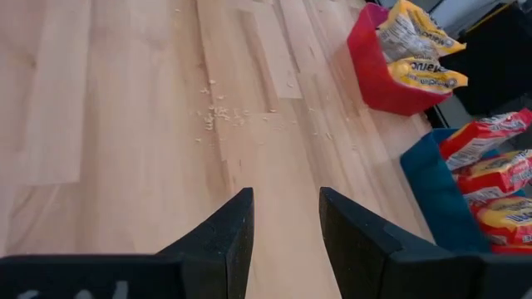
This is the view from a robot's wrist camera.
- From the tips of the fingers, how far is it to the red Maruchan noodle packet at pixel (x=483, y=134), in inches?
- 12.4 in
- If I want the jaws centered on the blue bin at pixel (x=457, y=233) vertically in the wrist view, how far up or down do I go, in inches?
- 6.1 in down
- Along the gripper's pointing direction, would the blue bin at pixel (x=457, y=233) lie beyond a 10 in advance? (yes/no)
- no
